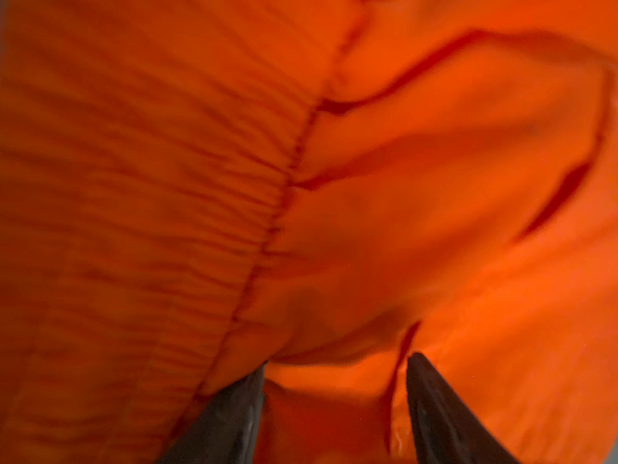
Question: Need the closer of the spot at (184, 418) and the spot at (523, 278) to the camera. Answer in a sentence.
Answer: Of the spot at (184, 418) and the spot at (523, 278), the shallower in depth is the spot at (184, 418).

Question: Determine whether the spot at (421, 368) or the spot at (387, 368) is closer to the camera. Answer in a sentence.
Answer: In the comparison between the spot at (421, 368) and the spot at (387, 368), the closer to the camera is the spot at (421, 368).

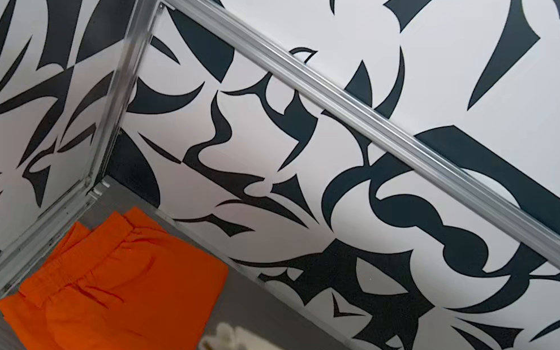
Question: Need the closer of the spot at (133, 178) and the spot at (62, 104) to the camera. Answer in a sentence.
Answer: Of the spot at (133, 178) and the spot at (62, 104), the shallower in depth is the spot at (62, 104).

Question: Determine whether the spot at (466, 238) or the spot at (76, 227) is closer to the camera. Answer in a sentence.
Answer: In the comparison between the spot at (466, 238) and the spot at (76, 227), the closer to the camera is the spot at (76, 227).

